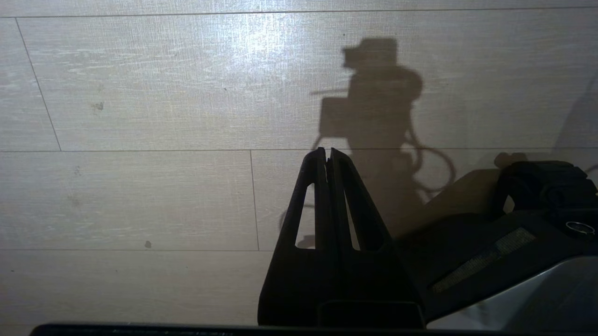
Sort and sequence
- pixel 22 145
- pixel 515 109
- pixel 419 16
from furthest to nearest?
pixel 22 145
pixel 515 109
pixel 419 16

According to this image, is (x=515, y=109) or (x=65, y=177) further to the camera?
(x=65, y=177)

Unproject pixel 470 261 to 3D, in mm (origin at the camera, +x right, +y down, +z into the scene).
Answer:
(183, 99, 324)

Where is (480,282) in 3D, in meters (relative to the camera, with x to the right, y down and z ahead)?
(0.179, 0.112, 0.298)

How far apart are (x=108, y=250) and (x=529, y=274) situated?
25.18 inches

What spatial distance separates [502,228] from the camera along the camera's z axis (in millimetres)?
323

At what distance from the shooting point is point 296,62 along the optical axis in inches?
16.95

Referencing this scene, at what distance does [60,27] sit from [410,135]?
52.6 centimetres

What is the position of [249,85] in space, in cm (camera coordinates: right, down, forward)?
(-7.4, -12.4, 44.3)

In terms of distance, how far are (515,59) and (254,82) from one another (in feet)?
1.21

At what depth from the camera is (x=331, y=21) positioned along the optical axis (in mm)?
410

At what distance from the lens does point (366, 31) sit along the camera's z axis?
41.3 cm

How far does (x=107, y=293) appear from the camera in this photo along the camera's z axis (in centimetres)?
60.6

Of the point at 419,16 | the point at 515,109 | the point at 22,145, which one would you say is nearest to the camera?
the point at 419,16

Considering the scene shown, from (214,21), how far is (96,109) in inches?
9.04

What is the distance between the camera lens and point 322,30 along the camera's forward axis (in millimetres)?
414

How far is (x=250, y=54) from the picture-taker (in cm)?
42.7

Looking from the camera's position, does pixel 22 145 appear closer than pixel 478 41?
No

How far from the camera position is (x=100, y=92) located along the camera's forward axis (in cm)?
45.1

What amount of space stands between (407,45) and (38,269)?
776mm

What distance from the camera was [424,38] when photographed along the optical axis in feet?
1.36

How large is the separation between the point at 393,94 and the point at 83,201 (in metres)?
0.55

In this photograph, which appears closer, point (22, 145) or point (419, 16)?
point (419, 16)
